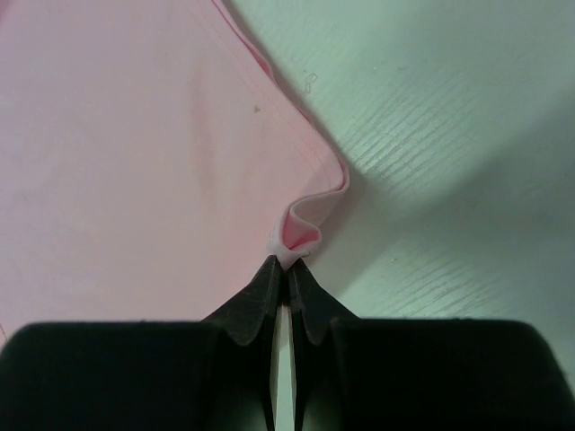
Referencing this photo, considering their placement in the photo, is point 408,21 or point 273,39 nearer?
point 408,21

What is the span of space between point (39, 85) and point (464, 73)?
33.1 centimetres

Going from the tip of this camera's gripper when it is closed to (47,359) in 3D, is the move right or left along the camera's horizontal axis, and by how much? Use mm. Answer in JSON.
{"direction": "left", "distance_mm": 18}

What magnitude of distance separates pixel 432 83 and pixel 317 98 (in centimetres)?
5.5

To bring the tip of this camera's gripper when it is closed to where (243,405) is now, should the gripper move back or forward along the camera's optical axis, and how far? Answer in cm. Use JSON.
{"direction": "back", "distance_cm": 9.1}

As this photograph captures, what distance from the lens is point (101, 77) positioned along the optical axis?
0.260 meters

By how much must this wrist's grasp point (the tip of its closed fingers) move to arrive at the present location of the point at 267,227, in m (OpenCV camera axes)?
(-0.008, -0.011, 0.060)

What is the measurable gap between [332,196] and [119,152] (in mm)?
181

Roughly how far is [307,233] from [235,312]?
78 millimetres

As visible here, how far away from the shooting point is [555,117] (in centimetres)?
13.4

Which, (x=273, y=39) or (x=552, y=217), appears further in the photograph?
(x=273, y=39)

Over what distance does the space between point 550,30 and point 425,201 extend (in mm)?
78

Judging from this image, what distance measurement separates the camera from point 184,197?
24.2 cm

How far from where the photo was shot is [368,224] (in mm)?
180

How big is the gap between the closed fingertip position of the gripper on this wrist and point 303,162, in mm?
61

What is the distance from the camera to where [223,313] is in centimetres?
8.5

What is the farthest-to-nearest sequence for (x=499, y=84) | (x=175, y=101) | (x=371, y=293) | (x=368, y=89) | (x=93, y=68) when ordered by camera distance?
(x=93, y=68) → (x=175, y=101) → (x=371, y=293) → (x=368, y=89) → (x=499, y=84)

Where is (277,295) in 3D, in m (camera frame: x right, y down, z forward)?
(-0.003, 0.026, 0.112)

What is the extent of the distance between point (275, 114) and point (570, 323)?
166 mm

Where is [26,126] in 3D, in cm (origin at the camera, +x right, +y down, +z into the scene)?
(-24.2, -8.2, 32.7)

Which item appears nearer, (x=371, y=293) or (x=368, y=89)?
(x=368, y=89)

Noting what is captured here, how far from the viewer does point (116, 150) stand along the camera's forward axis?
26.9cm

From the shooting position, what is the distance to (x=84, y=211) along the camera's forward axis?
0.307m

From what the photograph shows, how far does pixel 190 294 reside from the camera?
0.259 metres

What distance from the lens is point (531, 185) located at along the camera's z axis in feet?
0.467

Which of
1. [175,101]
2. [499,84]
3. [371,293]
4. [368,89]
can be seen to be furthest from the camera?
[175,101]

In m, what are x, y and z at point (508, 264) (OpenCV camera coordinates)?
(0.097, 0.022, 0.152)
